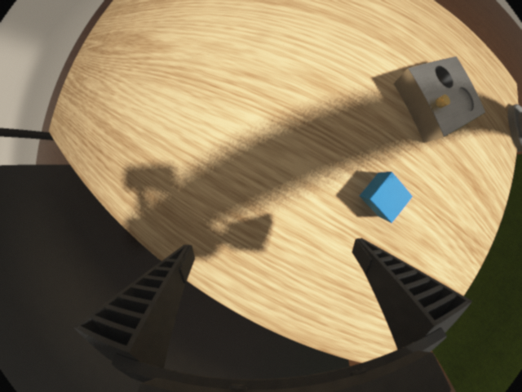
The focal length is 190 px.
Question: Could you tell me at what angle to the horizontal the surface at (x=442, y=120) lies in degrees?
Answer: 1

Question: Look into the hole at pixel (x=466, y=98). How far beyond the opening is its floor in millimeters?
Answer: 4

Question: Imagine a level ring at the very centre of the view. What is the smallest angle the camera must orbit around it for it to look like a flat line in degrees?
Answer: 78

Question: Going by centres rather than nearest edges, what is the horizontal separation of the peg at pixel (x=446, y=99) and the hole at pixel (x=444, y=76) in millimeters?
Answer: 44

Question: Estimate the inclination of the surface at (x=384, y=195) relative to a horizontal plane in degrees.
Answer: 0

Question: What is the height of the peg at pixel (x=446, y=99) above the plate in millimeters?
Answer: 14

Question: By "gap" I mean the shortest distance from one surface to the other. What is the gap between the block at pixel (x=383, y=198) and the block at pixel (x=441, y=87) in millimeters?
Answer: 74

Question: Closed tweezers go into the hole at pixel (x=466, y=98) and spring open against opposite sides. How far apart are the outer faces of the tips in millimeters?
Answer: 31

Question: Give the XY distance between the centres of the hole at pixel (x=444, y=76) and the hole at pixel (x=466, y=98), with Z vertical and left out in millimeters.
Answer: 40

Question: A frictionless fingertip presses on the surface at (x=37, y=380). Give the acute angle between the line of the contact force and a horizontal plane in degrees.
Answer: 0

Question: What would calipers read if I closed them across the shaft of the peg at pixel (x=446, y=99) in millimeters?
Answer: 11

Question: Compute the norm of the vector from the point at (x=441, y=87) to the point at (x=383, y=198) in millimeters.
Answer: 152

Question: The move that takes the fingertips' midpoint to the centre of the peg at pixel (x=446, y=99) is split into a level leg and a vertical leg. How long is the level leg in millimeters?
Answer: 216

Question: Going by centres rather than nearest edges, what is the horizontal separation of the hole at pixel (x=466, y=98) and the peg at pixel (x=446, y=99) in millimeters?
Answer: 58

